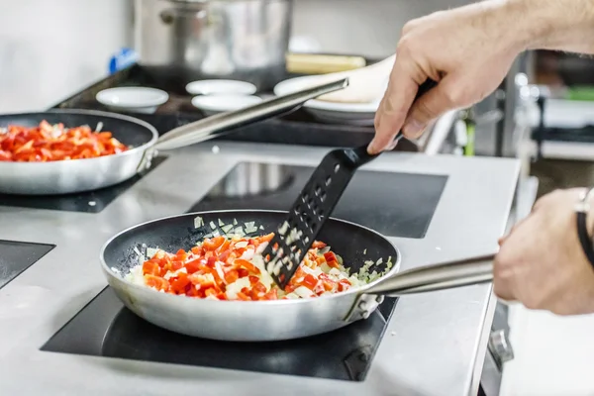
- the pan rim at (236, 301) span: 0.29 metres
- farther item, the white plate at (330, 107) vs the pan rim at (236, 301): the white plate
